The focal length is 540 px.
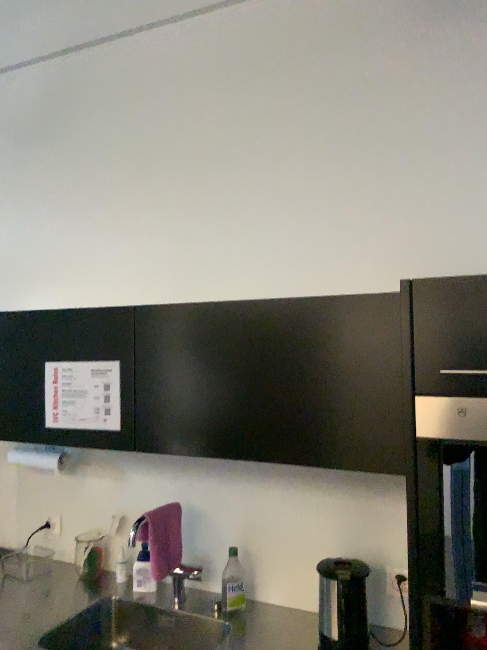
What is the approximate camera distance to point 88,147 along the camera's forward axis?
219cm

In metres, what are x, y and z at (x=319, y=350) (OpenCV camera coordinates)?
(0.20, 0.08, 1.40)

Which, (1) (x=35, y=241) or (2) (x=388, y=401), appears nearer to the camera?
(2) (x=388, y=401)

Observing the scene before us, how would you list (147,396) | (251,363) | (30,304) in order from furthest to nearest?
(30,304) → (147,396) → (251,363)

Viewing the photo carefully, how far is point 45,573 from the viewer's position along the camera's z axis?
218 centimetres

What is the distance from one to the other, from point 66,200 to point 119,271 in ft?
1.37

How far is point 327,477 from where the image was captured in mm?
1706

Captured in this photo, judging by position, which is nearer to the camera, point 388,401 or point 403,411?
point 403,411

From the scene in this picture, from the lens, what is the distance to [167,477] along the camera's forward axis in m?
2.00

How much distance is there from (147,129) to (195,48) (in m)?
0.34

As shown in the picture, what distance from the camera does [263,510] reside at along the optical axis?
182 centimetres

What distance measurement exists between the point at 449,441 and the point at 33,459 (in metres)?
1.66

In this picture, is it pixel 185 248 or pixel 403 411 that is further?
pixel 185 248

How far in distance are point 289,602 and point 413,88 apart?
1675 millimetres

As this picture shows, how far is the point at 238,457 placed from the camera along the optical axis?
1.50m

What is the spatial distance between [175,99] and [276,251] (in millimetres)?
726

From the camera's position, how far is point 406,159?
65.7 inches

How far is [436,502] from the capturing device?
3.47 feet

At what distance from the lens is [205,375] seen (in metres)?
1.54

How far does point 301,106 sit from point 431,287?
1.02 metres

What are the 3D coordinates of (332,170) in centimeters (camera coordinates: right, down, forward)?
(29, -48, 177)

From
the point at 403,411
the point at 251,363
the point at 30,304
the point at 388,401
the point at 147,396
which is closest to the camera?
the point at 403,411

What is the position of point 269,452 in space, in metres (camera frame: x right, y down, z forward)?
(0.07, 0.36, 1.46)
